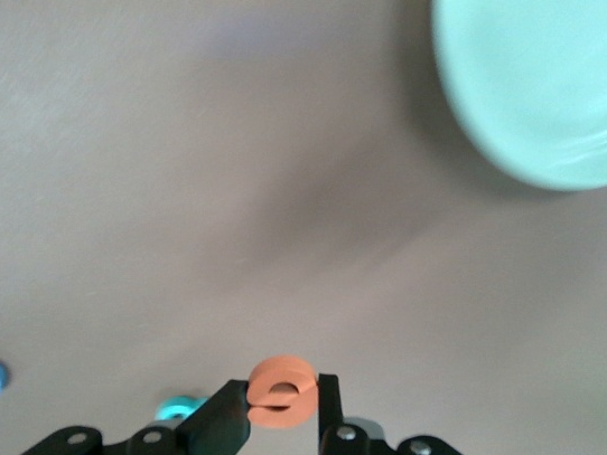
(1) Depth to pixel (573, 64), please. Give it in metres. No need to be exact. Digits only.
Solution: 0.24
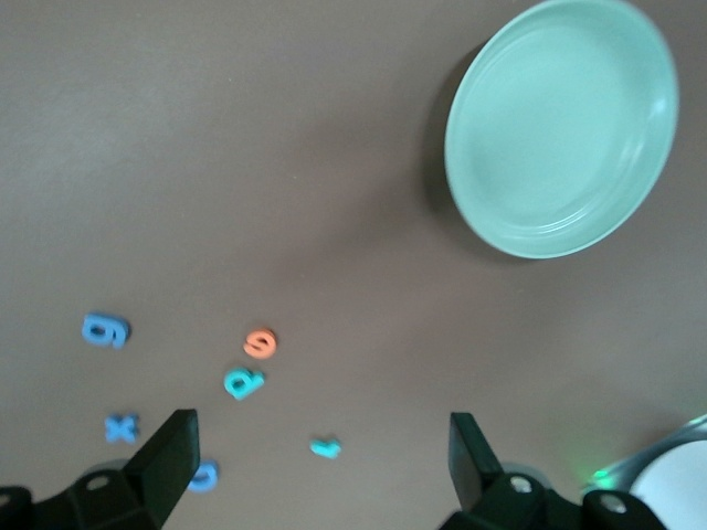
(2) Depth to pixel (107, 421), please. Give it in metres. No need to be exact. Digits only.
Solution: 0.37
